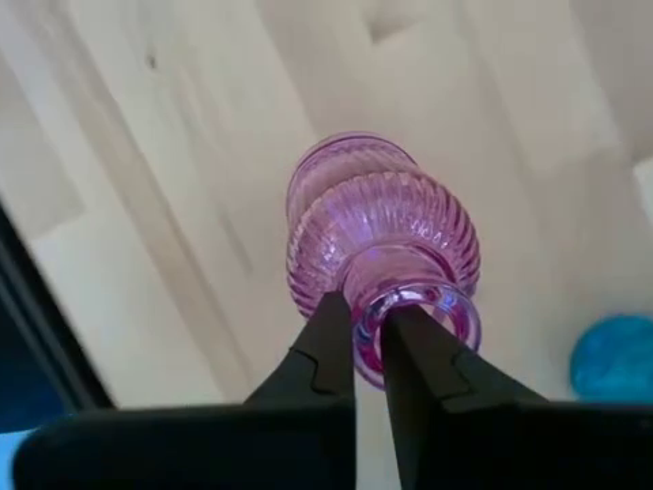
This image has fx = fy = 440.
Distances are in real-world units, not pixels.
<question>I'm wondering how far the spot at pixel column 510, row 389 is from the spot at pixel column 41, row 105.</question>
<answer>28.3 centimeters.</answer>
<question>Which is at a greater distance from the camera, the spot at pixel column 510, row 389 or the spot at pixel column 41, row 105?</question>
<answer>The spot at pixel column 41, row 105.</answer>
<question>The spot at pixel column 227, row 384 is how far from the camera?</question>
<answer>26.6 centimeters.</answer>
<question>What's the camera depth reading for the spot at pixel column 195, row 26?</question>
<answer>23.5 centimeters.</answer>
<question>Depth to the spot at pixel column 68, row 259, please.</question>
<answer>26.2 centimeters.</answer>
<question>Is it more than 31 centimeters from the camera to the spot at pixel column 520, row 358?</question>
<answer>No.</answer>
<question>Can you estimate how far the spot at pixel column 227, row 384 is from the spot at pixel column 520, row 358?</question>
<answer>17.0 centimeters.</answer>
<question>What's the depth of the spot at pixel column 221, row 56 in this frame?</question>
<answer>23.6 centimeters.</answer>
